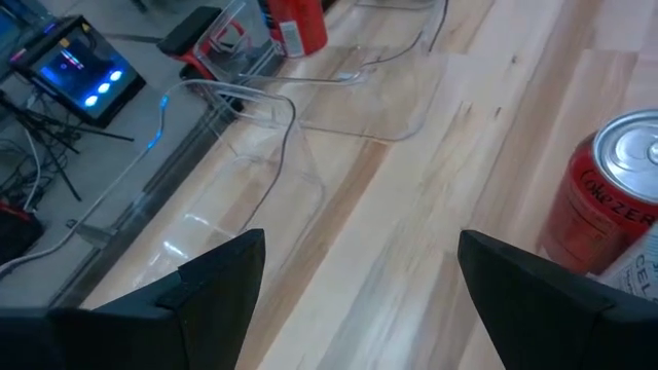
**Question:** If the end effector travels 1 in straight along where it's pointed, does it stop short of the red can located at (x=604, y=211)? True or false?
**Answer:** True.

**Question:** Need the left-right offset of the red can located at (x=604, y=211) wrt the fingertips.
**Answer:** In the left-right direction, the red can located at (x=604, y=211) is displaced from the claw by 0.116 m right.

